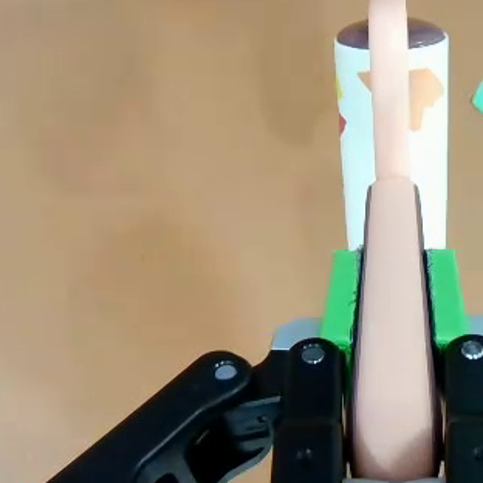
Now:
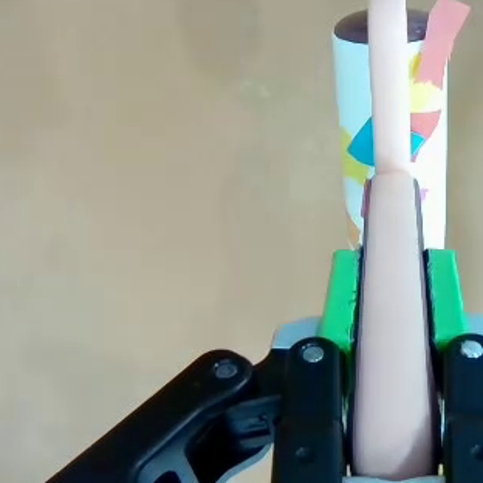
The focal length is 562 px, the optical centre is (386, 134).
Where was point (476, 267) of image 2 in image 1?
out of view
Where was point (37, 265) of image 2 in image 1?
[460, 184]
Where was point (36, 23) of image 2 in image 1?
[478, 2]
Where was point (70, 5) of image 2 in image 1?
out of view
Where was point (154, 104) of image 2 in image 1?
out of view
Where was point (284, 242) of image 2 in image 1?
out of view
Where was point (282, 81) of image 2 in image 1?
out of view
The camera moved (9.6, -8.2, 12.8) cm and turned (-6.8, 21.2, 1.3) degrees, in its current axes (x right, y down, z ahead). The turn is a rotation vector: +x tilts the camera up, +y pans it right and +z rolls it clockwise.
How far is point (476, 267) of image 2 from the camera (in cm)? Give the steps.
Match in image 1: out of view, so can't triangulate
Depth by eye ≈ 58.9 cm
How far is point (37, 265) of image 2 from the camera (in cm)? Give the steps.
Match in image 1: (460, 184)
Lens distortion: too large to triangulate
Depth by eye ≈ 25.9 cm
